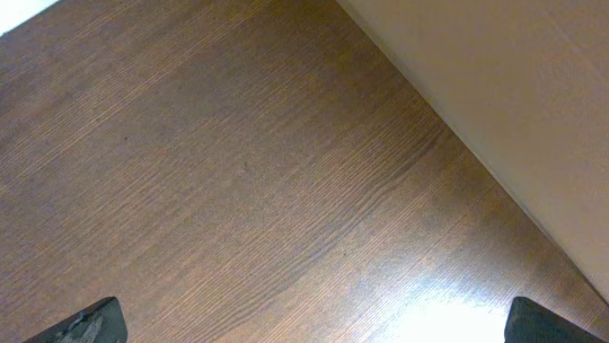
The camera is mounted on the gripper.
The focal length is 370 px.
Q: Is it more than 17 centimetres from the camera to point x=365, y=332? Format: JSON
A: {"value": true}
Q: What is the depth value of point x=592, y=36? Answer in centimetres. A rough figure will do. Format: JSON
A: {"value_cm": 26}
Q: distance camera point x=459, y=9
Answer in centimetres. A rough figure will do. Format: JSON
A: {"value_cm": 34}
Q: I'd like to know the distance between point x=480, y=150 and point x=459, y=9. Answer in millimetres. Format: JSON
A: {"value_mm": 176}
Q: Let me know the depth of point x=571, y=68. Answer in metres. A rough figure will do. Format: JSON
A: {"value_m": 0.29}
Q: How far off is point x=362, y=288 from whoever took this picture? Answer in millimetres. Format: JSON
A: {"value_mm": 409}
